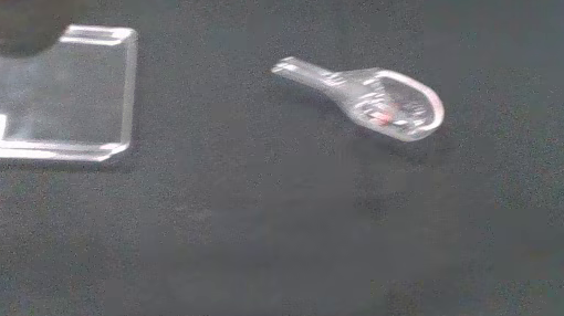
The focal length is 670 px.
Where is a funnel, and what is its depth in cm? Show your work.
Position in the image: (374, 98)
Edges: (279, 61), (442, 123)
Size in the image = sqrt((442 - 279)^2 + (123 - 61)^2) = 174 px
True size ≈ 11.3 cm
Depth = focal length * true size / size in the image = 670 * 11.3 / 174 = 43.5 cm
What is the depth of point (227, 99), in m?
0.425
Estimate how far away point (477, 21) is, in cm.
50.0
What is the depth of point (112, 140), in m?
0.393
